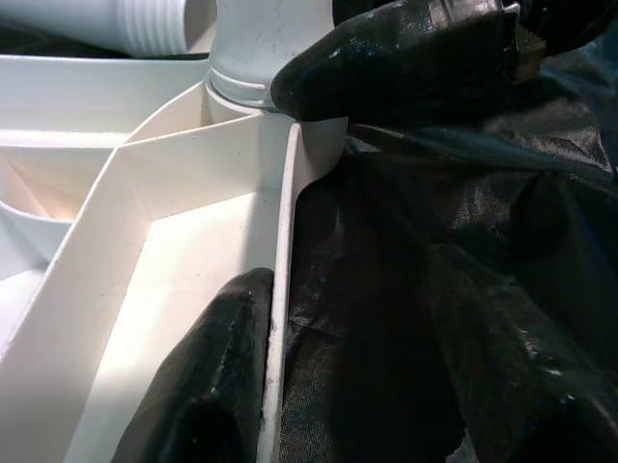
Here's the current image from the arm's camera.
front-most of the surface at (136,132), the surface at (82,210):
the surface at (82,210)
front-most of the surface at (303,109), the surface at (126,188):
the surface at (303,109)
depth at the surface at (413,166):
6.3 inches
the surface at (273,112) depth value:
5.7 inches
estimated depth of the surface at (242,225):
6.0 inches
